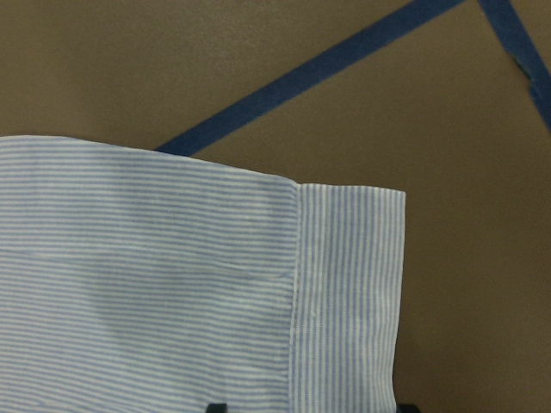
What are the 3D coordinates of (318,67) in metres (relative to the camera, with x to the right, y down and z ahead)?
(0.017, -0.056, 0.161)

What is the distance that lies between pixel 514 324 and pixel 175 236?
0.139 meters

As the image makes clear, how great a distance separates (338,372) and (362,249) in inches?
1.87

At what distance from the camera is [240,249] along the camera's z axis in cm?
16.1

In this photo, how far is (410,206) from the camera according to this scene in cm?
15.8

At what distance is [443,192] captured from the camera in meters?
0.156

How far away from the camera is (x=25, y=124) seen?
17.8cm

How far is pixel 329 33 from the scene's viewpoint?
6.30 inches

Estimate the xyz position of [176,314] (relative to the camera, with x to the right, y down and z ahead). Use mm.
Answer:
(-42, 45, 165)

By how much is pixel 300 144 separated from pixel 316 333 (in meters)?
0.075

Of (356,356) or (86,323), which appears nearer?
(356,356)

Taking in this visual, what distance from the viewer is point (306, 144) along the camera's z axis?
0.162 m

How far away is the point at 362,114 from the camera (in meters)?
0.159

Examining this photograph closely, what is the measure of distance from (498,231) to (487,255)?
0.033 feet

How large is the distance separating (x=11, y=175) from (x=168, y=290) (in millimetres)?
90

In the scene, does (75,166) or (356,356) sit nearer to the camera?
(356,356)

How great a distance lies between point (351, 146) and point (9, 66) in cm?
15.7

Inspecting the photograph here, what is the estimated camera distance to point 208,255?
6.43 inches

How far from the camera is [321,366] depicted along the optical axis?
0.498 feet

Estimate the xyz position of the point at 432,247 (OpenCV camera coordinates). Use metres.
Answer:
(0.061, 0.017, 0.157)
